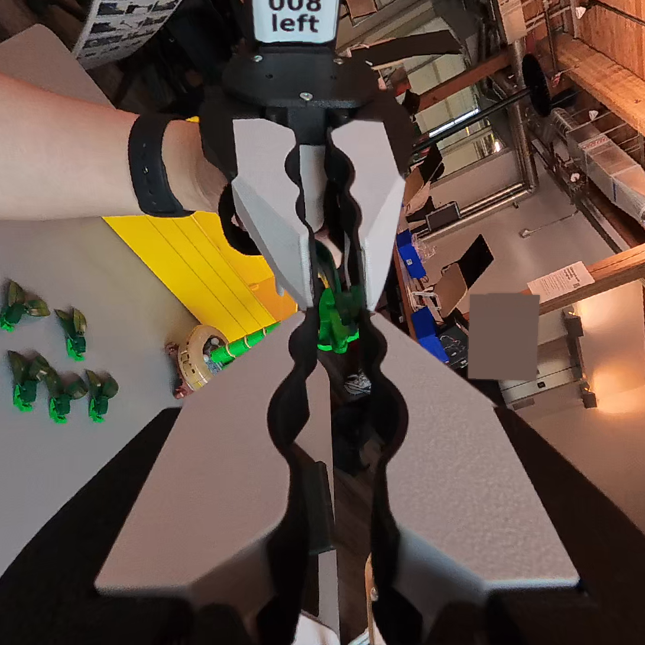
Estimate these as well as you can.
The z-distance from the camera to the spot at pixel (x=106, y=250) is 57.0 centimeters.
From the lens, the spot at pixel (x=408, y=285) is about 301.9 centimeters away.
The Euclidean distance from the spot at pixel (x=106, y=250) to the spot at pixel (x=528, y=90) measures 339.8 centimeters.
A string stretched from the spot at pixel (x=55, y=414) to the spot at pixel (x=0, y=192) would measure 18.5 centimeters.
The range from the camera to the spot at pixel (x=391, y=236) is 17.6 centimeters.
